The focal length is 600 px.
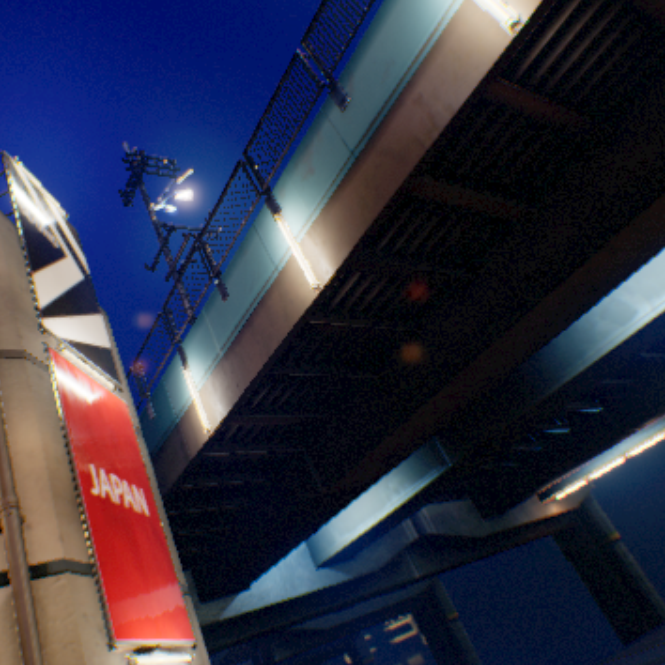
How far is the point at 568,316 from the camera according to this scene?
13021mm

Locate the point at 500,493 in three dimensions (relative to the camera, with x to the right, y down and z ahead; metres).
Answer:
(8.25, 8.11, 31.56)

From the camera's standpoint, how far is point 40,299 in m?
9.13

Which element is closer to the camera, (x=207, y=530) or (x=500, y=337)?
(x=500, y=337)

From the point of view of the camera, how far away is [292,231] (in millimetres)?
11565

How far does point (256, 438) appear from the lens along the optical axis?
16.0 m

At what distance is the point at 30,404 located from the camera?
7.45m

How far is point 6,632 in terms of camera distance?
5.76 metres

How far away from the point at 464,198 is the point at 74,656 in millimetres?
8697

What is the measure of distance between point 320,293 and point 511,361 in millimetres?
5185

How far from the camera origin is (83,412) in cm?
875

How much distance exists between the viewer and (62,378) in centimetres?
858

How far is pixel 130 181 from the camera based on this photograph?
18806 millimetres

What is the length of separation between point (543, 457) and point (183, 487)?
64.8ft

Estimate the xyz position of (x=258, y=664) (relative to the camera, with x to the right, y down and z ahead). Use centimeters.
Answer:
(-721, 3124, 5602)

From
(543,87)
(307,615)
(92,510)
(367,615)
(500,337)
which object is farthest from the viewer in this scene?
(367,615)

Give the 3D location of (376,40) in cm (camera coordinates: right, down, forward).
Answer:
(66, -472, 990)

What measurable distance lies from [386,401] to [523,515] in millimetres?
23322

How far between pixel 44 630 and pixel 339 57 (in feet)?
31.0

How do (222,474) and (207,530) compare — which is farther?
(207,530)

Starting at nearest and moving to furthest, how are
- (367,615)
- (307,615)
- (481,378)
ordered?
(481,378), (307,615), (367,615)

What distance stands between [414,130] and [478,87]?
113 centimetres
